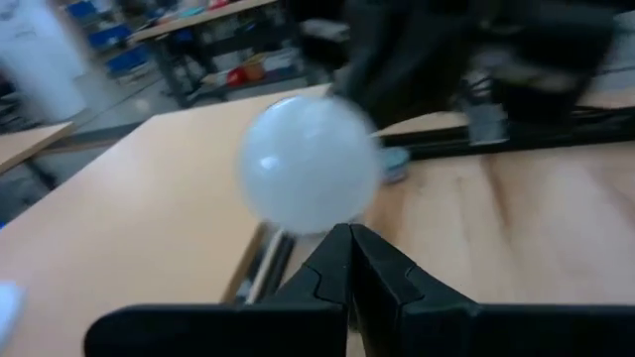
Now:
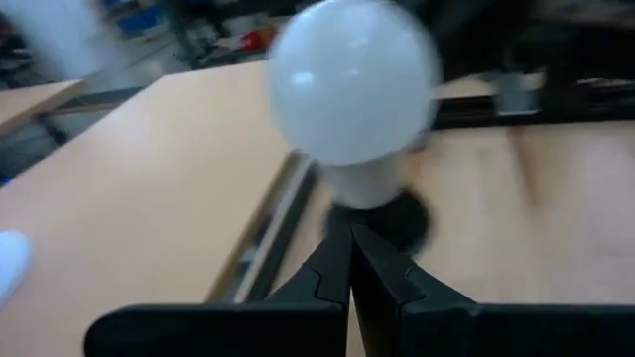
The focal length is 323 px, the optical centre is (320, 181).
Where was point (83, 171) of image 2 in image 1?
[74, 215]
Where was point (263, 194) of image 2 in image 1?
[254, 231]
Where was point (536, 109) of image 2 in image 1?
[505, 138]
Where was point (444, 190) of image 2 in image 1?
[427, 219]
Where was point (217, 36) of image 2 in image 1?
[204, 72]
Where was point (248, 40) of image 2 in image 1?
[234, 76]
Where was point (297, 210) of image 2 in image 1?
[287, 246]
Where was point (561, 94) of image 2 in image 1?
[527, 123]
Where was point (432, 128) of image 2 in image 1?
[411, 159]
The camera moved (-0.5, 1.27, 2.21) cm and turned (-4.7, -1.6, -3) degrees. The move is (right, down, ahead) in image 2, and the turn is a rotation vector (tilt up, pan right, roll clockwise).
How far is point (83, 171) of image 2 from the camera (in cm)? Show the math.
Match in image 1: (74, 215)
Lens distortion: small
Corrected for the turn = (74, 215) rotated by (4.7, 1.6, 3) degrees = (88, 176)
Disparity in x = 88 - 83 = 5 px, too small to triangulate
Estimated depth ≈ 73.6 cm
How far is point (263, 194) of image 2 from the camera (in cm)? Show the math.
Match in image 1: (254, 231)
Lens distortion: small
Corrected for the turn = (254, 231) rotated by (4.7, 1.6, 3) degrees = (262, 201)
Disparity in y = 201 - 194 = 7 px, too small to triangulate
Estimated depth ≈ 51.2 cm
